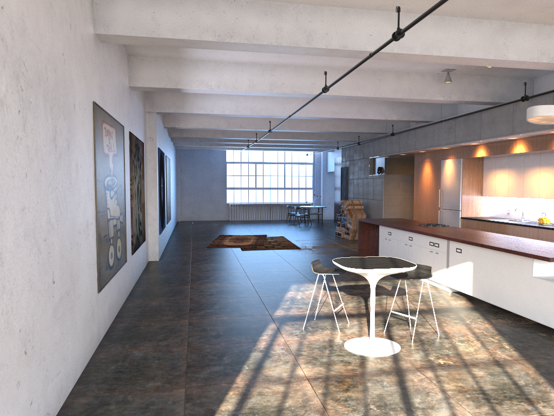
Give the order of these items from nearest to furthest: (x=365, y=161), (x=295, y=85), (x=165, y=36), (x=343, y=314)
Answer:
(x=165, y=36) → (x=343, y=314) → (x=295, y=85) → (x=365, y=161)

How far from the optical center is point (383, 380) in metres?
4.41

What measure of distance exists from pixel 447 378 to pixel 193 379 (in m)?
2.35

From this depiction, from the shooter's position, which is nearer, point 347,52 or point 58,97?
point 58,97

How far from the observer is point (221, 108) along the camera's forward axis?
11334 mm

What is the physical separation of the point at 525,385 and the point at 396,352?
1295 mm

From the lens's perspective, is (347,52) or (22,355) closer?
(22,355)

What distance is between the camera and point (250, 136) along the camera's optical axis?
677 inches

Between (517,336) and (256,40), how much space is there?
185 inches

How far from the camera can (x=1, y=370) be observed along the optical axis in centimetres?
269

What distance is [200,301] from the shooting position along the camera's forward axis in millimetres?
7396

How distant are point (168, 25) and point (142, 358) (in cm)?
370

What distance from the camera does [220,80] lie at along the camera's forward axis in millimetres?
8476

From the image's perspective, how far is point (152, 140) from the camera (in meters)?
11.1

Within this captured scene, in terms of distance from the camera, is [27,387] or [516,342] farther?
[516,342]

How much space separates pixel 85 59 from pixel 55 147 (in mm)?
1528

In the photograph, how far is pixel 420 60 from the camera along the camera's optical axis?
21.2 feet

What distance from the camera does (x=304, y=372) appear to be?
458 cm

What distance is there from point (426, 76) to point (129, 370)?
751 centimetres

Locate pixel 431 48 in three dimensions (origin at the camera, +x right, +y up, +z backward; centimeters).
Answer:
(172, 219, -617)

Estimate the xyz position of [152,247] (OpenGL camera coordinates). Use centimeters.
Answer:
(-342, -69, -1131)

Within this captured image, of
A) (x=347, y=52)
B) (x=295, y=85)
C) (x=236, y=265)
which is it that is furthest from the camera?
(x=236, y=265)

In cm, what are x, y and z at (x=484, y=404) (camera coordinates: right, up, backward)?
(153, -152, -392)
